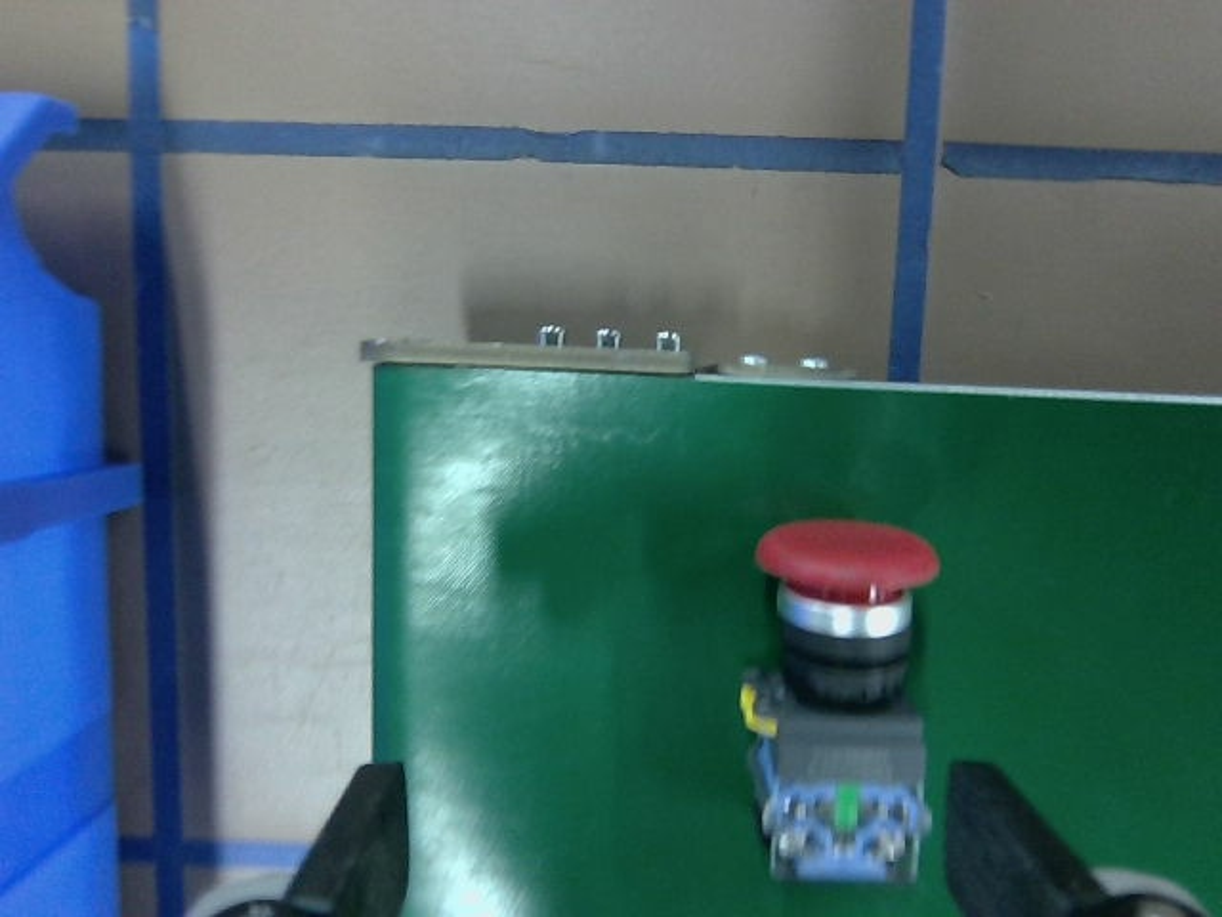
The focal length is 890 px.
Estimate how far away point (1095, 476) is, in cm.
21.3
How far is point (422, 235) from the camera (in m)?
0.28
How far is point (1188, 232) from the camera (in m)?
0.27
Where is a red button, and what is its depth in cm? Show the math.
Pixel: (846, 562)
Endpoints: (758, 561), (938, 561)
Span in pixels = 938 - 758 = 180 px
True span ~ 4.2 cm
Distance = focal length * true span / span in pixels = 890 * 4.2 / 180 = 20.8 cm
